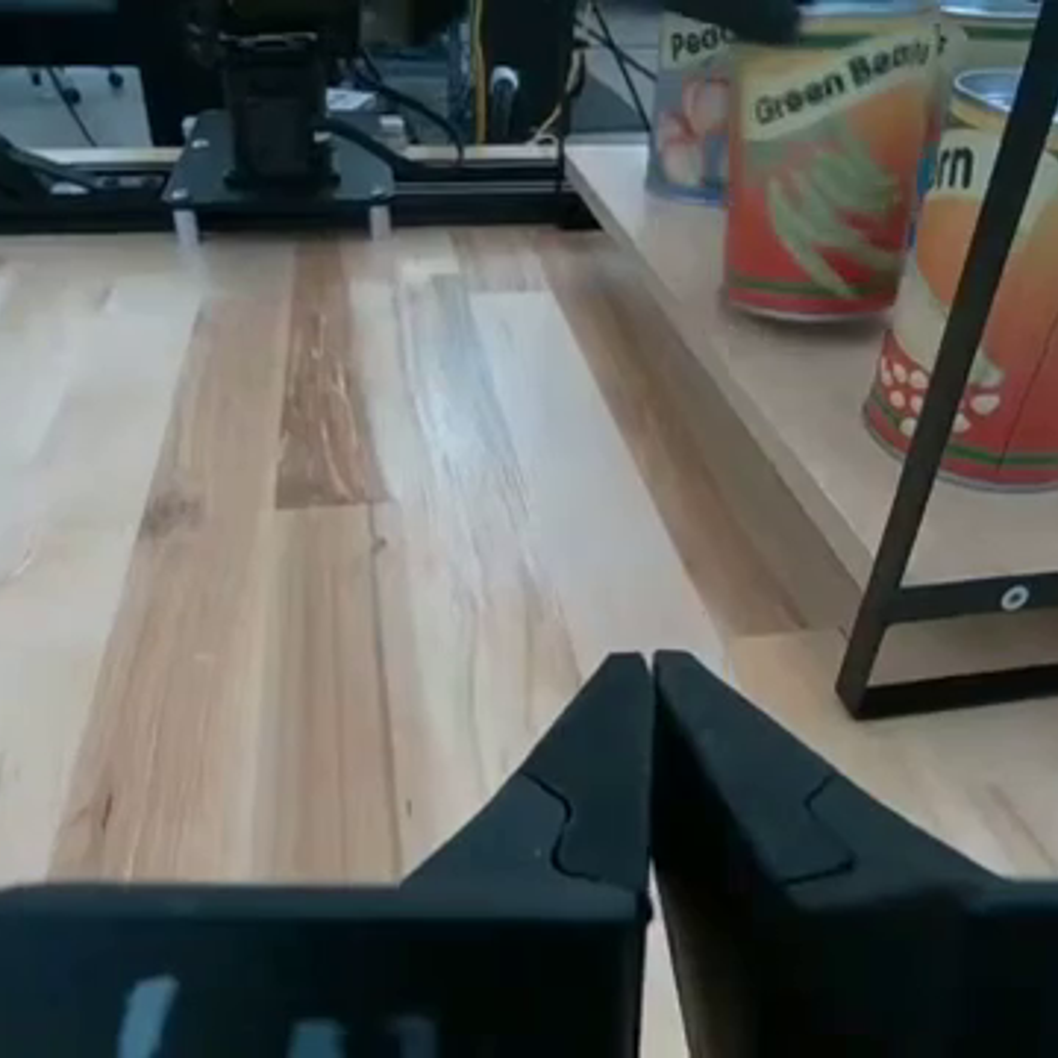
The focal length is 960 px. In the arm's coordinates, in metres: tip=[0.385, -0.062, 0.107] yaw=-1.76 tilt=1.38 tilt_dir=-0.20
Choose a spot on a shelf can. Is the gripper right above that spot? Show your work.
Shelf can: at (830, 92)
Going straight down, the gripper lands: below the picture
Error right in the picture ≈ 0.082 m
Error up in the picture ≈ 0.263 m
Picture right, in the arm's axes = (cos(yaw), sin(yaw)) = (cos(-1.76), sin(-1.76)) = (-0.188, -0.982)
Picture up, in the arm's axes = (-sin(yaw), cos(yaw)) = (0.982, -0.188)
Move = error right · picture right + error up · picture up = 0.082 · (-0.188, -0.982) + 0.263 · (0.982, -0.188) = (0.243, -0.130) m
Target = tip + move = (0.385, -0.062) + (0.243, -0.130) = (0.628, -0.192) m
Length of the move = √(0.243² + (-0.130)²) = 0.276 m
Lined up (within 0.02 m)? 0.276 ≥ 0.02, so no
